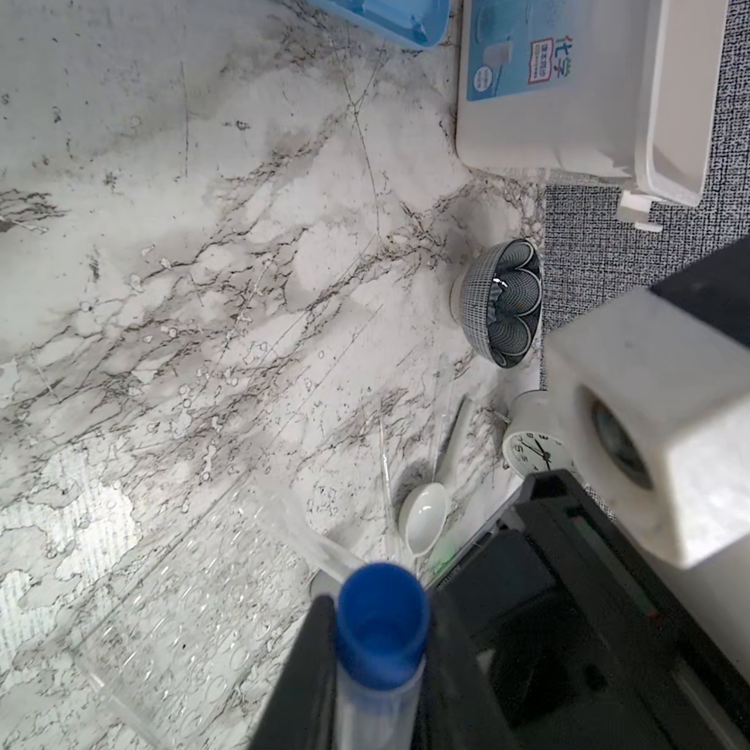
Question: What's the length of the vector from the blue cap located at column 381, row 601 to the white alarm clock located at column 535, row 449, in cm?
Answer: roughly 54.5 centimeters

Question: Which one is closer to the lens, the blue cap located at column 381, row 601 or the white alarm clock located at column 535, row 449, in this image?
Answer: Going with the blue cap.

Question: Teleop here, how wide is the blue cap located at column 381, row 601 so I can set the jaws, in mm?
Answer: Probably around 15 millimeters.

